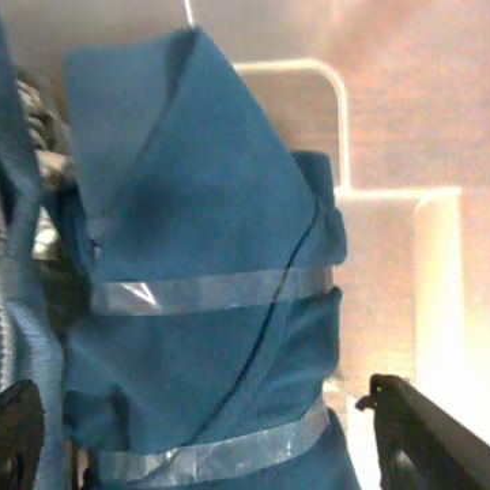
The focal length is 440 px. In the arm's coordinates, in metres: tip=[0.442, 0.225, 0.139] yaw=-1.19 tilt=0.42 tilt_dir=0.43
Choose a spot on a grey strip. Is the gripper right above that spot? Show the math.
Grey strip: at (208, 293)
Where the gripper would land: (192, 337)
Offset right in the image ≈ 0.006 m
Offset up in the image ≈ 0.016 m
Image right, in the arm's axes = (cos(yaw), sin(yaw)) = (cos(-1.19), sin(-1.19)) = (0.372, -0.928)
Image up, in the arm's axes = (-sin(yaw), cos(yaw)) = (0.928, 0.372)
Move = offset right × image right + offset up × image up = 0.006 × (0.372, -0.928) + 0.016 × (0.928, 0.372) = (0.017, 0.000) m
Target = tip + move = (0.442, 0.225) + (0.017, 0.000) = (0.459, 0.225) m
Distance to move = √(0.017² + 0.000²) = 0.017 m
Lined up (within 0.02 m)? 0.017 < 0.02, so yes
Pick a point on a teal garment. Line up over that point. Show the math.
Teal garment: at (196, 203)
Where the gripper would land: (192, 337)
Offset right in the image ≈ 0.001 m
Offset up in the image ≈ 0.049 m
Image right, in the arm's axes = (cos(yaw), sin(yaw)) = (cos(-1.19), sin(-1.19)) = (0.372, -0.928)
Image up, in the arm's axes = (-sin(yaw), cos(yaw)) = (0.928, 0.372)
Move = offset right × image right + offset up × image up = 0.001 × (0.372, -0.928) + 0.049 × (0.928, 0.372) = (0.046, 0.017) m
Target = tip + move = (0.442, 0.225) + (0.046, 0.017) = (0.488, 0.242) m
Distance to move = √(0.046² + 0.017²) = 0.049 m
Lined up already (within 0.02 m)? 0.049 ≥ 0.02, so no
